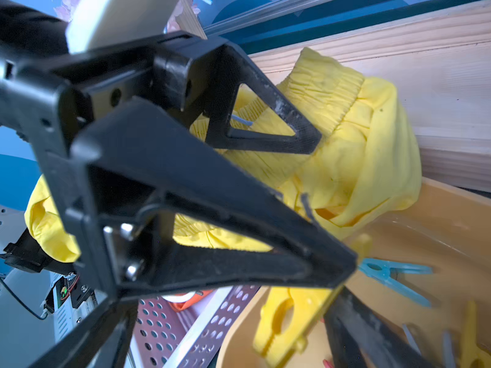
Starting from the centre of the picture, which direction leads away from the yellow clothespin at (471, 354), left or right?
Left.
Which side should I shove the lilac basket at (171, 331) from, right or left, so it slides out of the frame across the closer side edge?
Right.
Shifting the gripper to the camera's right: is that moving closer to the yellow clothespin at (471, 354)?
Yes.
